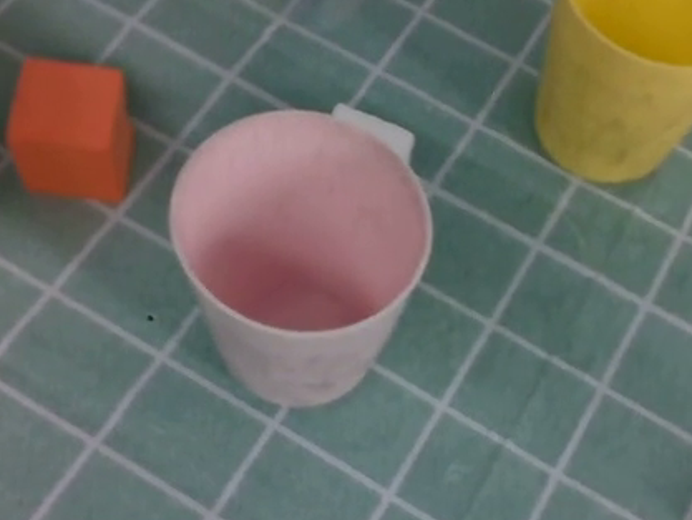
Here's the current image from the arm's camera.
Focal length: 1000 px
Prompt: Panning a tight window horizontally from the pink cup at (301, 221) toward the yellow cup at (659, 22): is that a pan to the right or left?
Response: Right.

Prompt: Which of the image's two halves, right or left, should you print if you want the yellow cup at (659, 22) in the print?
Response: Right.

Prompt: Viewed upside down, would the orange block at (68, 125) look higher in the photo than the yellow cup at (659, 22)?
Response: Yes.

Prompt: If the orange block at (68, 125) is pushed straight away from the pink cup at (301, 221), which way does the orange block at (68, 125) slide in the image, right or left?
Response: Left.

